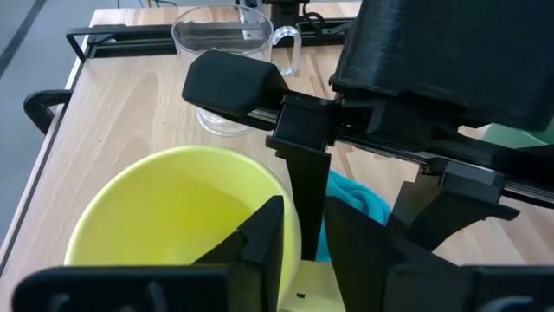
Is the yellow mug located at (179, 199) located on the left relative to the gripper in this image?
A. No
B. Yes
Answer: B
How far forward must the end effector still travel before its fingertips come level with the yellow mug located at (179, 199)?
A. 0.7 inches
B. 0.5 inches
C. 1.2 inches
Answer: C
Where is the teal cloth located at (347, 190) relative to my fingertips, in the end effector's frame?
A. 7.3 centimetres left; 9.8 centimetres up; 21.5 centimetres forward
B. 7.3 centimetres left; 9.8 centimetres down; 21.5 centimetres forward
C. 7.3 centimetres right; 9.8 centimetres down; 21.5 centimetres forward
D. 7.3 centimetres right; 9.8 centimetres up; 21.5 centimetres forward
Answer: C
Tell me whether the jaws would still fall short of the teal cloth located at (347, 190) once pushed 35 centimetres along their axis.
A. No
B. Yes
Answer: A
